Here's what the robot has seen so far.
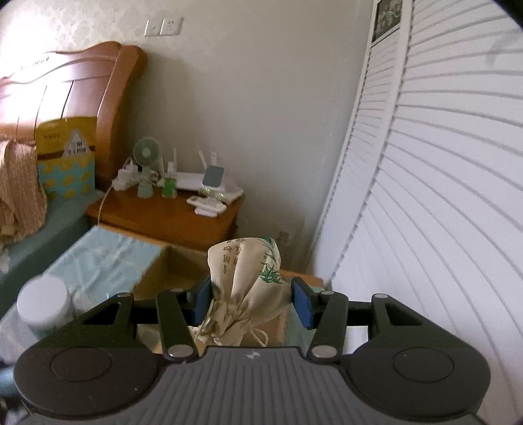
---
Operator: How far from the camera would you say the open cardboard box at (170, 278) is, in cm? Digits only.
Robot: 42.1
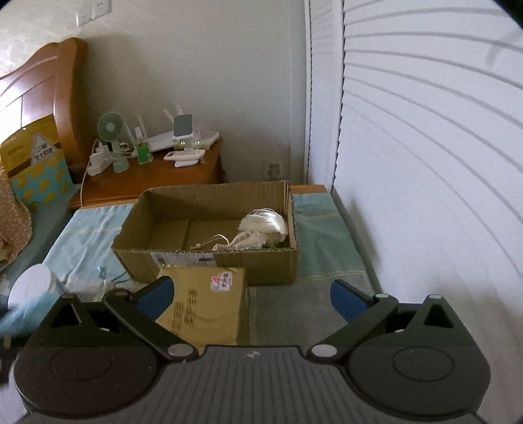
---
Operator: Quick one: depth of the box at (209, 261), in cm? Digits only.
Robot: 25.7
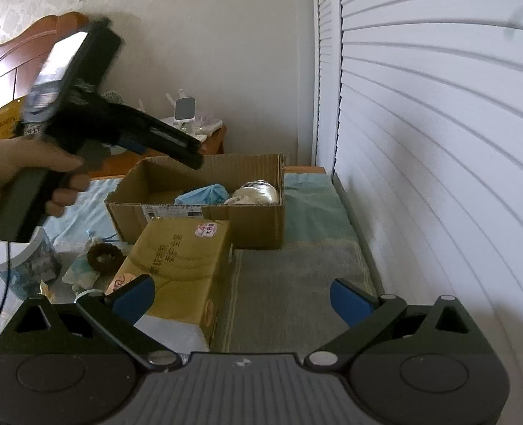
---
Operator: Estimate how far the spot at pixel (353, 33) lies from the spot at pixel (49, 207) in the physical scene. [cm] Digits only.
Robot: 44.3
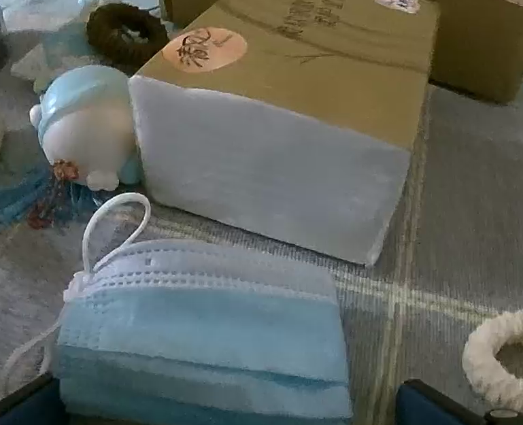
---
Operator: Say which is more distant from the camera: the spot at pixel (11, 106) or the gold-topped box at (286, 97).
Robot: spot at pixel (11, 106)
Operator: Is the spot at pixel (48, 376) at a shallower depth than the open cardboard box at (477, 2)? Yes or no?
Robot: yes
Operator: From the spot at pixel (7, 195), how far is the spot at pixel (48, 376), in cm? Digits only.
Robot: 10.9
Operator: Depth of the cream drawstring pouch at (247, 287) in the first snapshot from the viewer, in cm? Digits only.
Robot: 12.7
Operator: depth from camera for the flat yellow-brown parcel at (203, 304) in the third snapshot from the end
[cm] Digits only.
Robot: 21.1
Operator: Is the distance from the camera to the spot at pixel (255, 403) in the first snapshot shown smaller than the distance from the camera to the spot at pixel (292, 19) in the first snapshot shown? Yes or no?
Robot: yes
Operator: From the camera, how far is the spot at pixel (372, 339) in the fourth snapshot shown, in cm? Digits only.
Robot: 16.4
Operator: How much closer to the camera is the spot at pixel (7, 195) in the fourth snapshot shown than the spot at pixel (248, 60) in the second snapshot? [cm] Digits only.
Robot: 53.0
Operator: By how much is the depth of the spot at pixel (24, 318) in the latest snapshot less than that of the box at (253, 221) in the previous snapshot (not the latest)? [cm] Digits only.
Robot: 13.9
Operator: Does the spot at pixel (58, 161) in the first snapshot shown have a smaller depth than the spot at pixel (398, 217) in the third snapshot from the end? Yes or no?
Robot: no
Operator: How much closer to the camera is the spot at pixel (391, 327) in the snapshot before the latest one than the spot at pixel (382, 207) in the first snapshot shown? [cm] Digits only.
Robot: 28.6
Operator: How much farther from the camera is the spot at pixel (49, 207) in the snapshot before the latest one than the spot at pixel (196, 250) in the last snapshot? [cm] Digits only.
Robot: 2.5
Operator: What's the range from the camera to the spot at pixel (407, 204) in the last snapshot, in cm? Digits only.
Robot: 20.8
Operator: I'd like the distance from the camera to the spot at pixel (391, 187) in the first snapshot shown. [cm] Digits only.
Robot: 33.4
